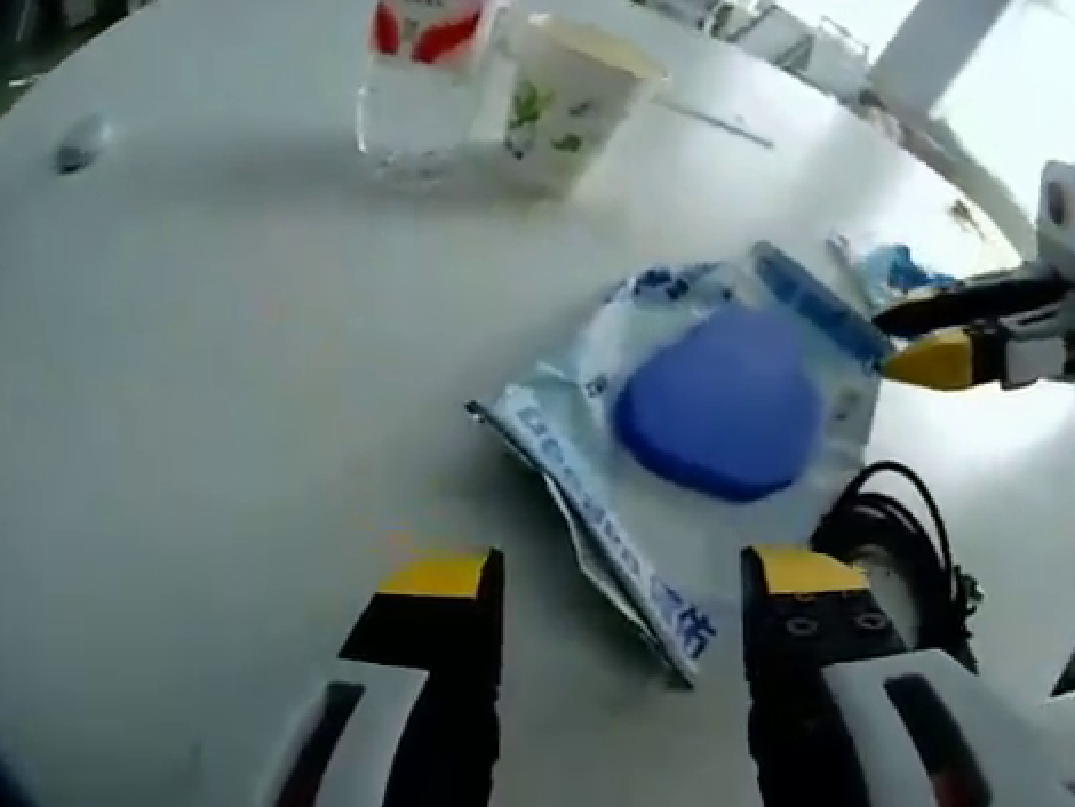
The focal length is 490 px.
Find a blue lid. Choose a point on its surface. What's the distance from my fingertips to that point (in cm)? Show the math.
Where the fingertips would meet: at (597, 535), depth ≈ 12.4 cm
Blue lid: at (721, 414), depth ≈ 18.1 cm
Forward = object depth - fingertip depth = 18.1 - 12.4 = 5.7 cm
Right of the fingertips ≈ 4.6 cm
Down from the fingertips ≈ -2.5 cm
Distance = sqrt(forward^2 + right^2 + down^2) = sqrt(5.7^2 + 4.6^2 + (-2.5)^2) = 7.7 cm
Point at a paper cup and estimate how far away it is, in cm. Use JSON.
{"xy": [584, 81], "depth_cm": 18.7}
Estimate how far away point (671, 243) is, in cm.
26.0
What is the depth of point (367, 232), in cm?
18.0
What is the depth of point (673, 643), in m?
0.119
